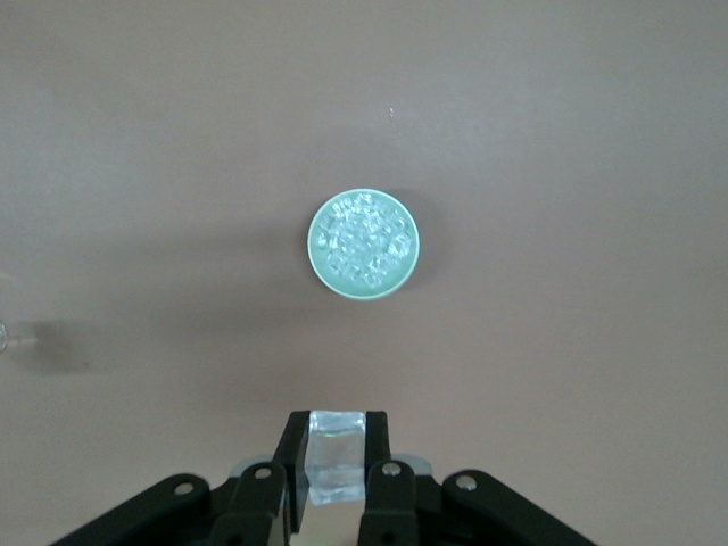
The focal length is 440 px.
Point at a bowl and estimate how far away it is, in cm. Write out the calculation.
Pixel: (313, 243)
Edges: (307, 244), (420, 244)
Apparent size = 420 - 307 = 113 px
Physical size ≈ 13.7 cm
Distance from the camera = focal length · physical size / apparent size = 440 · 13.7 / 113 = 53.3 cm
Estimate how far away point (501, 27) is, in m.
0.516
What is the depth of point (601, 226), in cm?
56.7
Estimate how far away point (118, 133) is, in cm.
55.5
